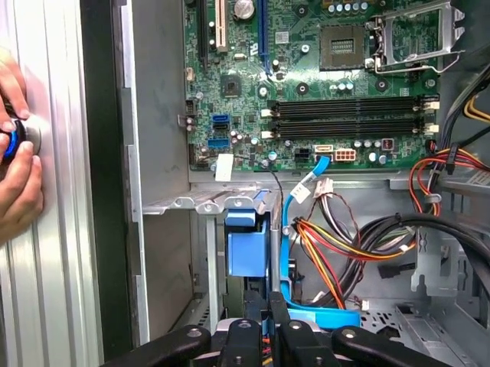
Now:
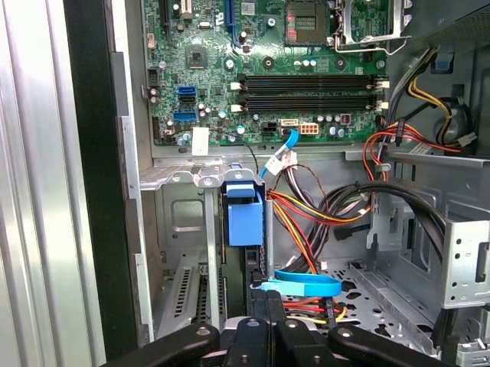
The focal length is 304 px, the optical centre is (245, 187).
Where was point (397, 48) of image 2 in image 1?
[449, 65]
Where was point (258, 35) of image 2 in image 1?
[292, 62]
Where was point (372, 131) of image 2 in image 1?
[421, 158]
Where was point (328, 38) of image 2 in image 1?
[368, 60]
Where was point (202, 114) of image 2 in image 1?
[234, 141]
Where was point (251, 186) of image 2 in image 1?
[252, 214]
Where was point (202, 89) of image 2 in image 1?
[236, 117]
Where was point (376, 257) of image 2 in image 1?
[431, 302]
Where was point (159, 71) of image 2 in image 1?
[196, 101]
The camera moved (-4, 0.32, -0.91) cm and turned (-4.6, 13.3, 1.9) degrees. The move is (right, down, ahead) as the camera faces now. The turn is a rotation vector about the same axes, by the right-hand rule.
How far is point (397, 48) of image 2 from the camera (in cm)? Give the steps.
Same point in image 1: (449, 65)
Lens distortion: small
Corrected for the turn = (449, 65) rotated by (4.6, -13.3, -1.9) degrees = (360, 47)
Disparity in x = 360 − 397 = -37 px
Pixels from centre = 360 − 245 = 115 px
Depth = (focal length × move right − pixels from centre × move ahead) / disparity = (304 × (-4) − 115 × (-0.91)) / (-37) = (-1216 − (-104.65)) / (-37) = -1111.35 / (-37) = 30.0 cm
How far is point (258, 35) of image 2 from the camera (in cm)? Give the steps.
Same point in image 1: (292, 62)
Lens distortion: small
Corrected for the turn = (292, 62) rotated by (4.6, -13.3, -1.9) degrees = (217, 33)
Disparity in x = 217 − 258 = -41 px
Pixels from centre = 217 − 245 = -28 px
Depth = (focal length × move right − pixels from centre × move ahead) / disparity = (304 × (-4) − (-28) × (-0.91)) / (-41) = (-1216 − 25.48) / (-41) = -1241.48 / (-41) = 30.3 cm
